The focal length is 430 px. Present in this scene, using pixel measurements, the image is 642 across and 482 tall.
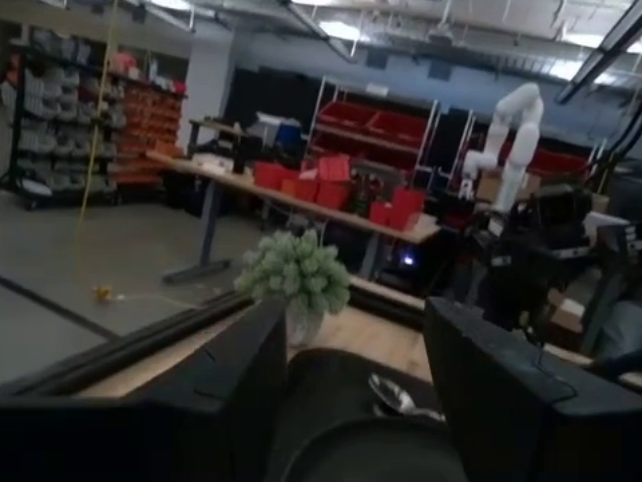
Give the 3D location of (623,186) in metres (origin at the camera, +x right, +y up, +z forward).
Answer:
(3.213, 0.575, 4.523)

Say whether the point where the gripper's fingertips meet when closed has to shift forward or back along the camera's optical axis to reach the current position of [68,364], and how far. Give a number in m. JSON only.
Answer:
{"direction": "forward", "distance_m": 0.299}

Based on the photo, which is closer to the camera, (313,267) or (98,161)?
(313,267)

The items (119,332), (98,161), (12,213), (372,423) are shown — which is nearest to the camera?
(372,423)

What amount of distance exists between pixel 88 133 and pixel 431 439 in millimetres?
4642

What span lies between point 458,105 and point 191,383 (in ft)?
17.153

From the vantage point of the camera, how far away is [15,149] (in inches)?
147.84

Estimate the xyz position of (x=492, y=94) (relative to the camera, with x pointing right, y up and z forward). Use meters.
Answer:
(1.883, 1.603, 4.716)

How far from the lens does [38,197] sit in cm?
384.6

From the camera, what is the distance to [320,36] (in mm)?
5124

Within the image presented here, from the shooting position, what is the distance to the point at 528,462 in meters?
0.063

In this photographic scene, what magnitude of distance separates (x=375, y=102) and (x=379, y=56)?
52.4 centimetres

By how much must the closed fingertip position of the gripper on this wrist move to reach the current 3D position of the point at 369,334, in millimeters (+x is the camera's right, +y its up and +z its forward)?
(67, -128, 581)

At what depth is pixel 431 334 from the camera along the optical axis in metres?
0.101

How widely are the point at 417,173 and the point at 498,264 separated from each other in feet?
14.545

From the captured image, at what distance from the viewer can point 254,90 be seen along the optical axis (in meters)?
5.381

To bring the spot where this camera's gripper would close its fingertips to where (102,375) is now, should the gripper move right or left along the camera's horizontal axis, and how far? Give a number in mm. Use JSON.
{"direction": "left", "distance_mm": 224}

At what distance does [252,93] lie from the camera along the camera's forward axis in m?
5.389

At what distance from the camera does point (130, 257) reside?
332.9 centimetres

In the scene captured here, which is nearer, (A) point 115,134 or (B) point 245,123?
(A) point 115,134

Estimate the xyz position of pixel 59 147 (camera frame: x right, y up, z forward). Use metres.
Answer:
(-2.417, 0.860, 4.012)

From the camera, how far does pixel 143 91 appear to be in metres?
4.687

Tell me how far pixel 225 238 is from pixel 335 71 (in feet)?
7.966

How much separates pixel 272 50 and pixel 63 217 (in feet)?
10.076

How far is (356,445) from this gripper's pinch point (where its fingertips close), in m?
0.324

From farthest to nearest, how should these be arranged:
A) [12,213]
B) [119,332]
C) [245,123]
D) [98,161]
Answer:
[245,123] > [98,161] > [12,213] > [119,332]

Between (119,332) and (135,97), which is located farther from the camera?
(135,97)
